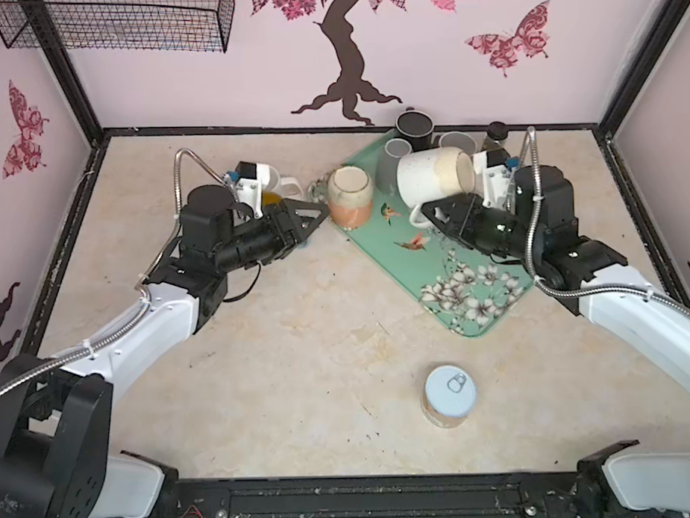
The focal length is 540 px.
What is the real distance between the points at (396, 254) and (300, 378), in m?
0.287
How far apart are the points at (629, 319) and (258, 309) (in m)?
0.603
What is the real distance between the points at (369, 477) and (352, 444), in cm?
5.0
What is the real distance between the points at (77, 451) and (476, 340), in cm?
66.6
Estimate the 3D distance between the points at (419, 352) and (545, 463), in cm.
23.9
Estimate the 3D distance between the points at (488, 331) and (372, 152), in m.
0.448
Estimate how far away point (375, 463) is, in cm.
80.1
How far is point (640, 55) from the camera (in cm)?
111.8
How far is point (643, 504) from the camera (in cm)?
60.8
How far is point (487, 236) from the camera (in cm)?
72.4
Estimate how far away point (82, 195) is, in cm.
117.9
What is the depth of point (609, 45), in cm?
115.5
